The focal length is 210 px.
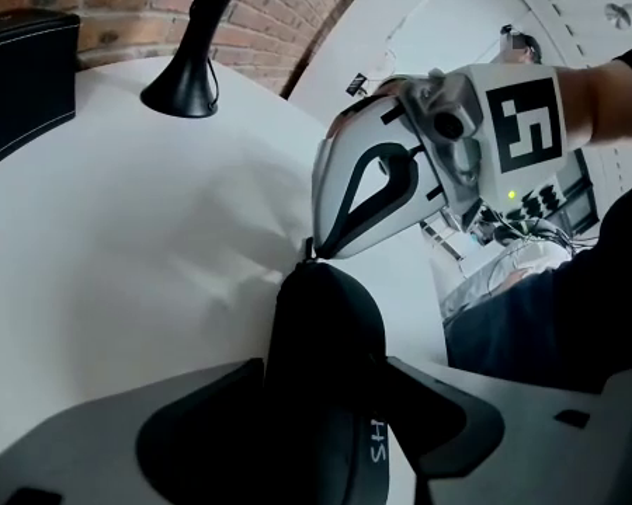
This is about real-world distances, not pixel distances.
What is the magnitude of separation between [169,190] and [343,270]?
166mm

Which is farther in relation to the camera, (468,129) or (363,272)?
(363,272)

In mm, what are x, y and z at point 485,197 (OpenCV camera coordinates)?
(122, -40, 127)

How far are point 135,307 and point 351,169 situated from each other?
150 mm

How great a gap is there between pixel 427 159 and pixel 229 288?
0.522 feet

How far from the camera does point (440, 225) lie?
2241 mm

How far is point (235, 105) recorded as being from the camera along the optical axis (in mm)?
268

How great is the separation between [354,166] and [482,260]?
9.753 feet

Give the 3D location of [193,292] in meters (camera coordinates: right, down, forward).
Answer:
(-0.075, 0.024, 0.118)

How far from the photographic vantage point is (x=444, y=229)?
224.9cm

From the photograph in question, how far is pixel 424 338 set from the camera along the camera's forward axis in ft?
0.718

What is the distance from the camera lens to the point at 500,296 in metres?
0.291

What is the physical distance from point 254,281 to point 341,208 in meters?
0.079

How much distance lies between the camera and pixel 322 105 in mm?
1032

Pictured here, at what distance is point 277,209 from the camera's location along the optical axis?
0.647ft

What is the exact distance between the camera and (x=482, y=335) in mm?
272

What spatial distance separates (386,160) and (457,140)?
5.6 centimetres

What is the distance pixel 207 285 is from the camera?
0.125m

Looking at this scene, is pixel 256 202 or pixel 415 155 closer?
pixel 415 155

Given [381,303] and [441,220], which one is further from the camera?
[441,220]

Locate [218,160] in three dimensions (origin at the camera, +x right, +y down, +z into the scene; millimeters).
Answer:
(-96, -90, 188)

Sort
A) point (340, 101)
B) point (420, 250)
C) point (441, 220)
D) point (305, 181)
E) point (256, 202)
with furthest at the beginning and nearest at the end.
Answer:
point (441, 220) > point (340, 101) > point (420, 250) > point (305, 181) > point (256, 202)

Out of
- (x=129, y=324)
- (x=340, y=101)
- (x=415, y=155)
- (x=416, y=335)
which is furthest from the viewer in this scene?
(x=340, y=101)
